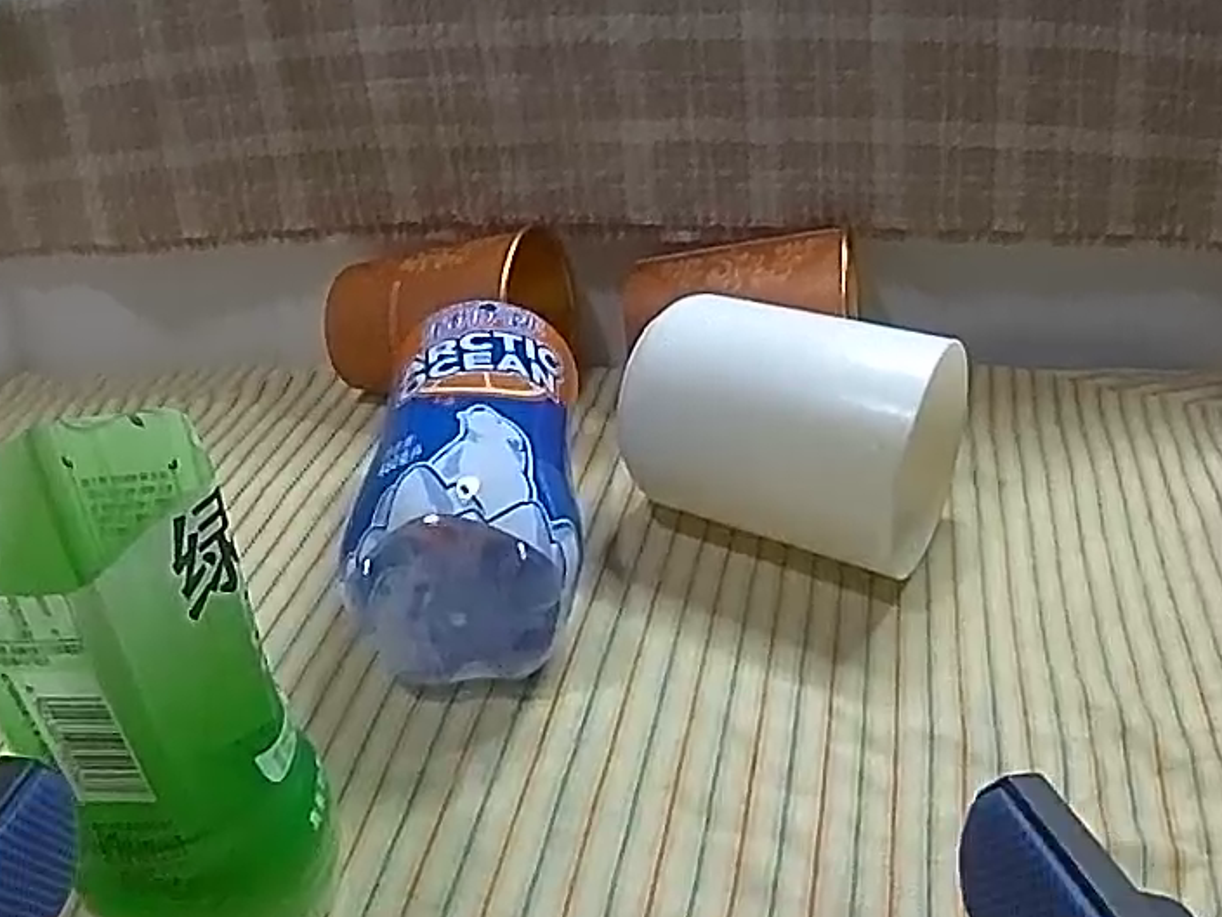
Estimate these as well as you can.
**Question:** If the green cut bottle at column 139, row 692 is dragged toward the white cup, which side of the green cut bottle at column 139, row 692 leads, right or left?
**Answer:** Right.

**Question:** If a grayscale depth render shows close things white and distant things black, which would be whiter, the white cup or the green cut bottle at column 139, row 692?
**Answer:** The green cut bottle.

**Question:** If the robot exchanged the positions of the white cup and the blue bottle at column 469, row 518, would the white cup appear on the right or left of the blue bottle at column 469, row 518?
**Answer:** Left.

**Question:** Making a two-panel strip of the green cut bottle at column 139, row 692 and the blue bottle at column 469, row 518 arranged as they are in the photo, which panel goes on the left, the blue bottle at column 469, row 518 or the green cut bottle at column 139, row 692?
**Answer:** The green cut bottle.

**Question:** Suppose you skip the green cut bottle at column 139, row 692 except when it is farther from the camera than the blue bottle at column 469, row 518. Do you skip the green cut bottle at column 139, row 692?
**Answer:** Yes.

